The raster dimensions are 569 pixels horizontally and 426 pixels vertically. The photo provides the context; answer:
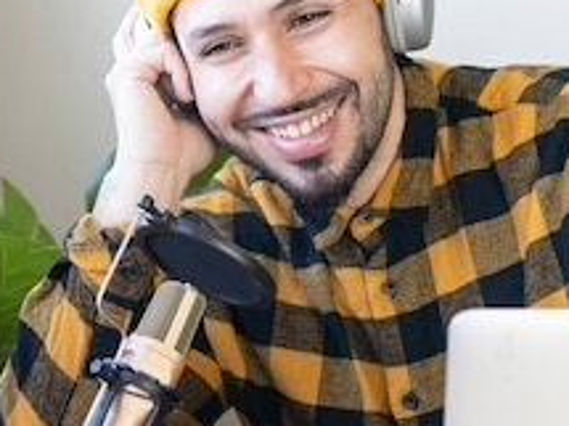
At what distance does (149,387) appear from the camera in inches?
47.3

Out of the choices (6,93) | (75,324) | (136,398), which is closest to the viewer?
(136,398)

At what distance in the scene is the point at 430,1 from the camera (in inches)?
63.5

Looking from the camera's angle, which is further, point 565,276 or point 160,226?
point 565,276

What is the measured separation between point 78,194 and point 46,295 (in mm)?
878

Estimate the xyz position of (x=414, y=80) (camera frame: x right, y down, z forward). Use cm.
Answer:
(13, -13, 171)

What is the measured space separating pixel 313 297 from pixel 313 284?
0.01 metres

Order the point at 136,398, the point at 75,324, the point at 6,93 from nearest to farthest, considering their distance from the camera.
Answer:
the point at 136,398, the point at 75,324, the point at 6,93

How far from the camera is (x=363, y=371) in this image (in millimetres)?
1646

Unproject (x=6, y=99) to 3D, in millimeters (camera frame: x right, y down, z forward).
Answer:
(-400, -164, 2461)

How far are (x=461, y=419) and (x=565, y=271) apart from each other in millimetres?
686

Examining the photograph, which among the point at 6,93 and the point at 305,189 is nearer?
the point at 305,189

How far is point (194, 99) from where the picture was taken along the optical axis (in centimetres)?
167

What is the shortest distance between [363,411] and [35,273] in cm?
48

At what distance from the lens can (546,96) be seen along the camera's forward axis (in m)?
1.70

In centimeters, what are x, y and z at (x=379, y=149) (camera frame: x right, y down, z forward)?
(9, -6, 166)

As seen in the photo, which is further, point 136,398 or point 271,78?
point 271,78

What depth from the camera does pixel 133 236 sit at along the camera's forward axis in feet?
4.14

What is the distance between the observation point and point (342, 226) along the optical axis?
1.64 metres

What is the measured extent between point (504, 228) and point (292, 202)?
21 centimetres

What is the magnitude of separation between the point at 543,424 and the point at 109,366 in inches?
14.6

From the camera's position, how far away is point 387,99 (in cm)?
164

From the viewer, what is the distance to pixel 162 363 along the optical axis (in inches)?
47.7
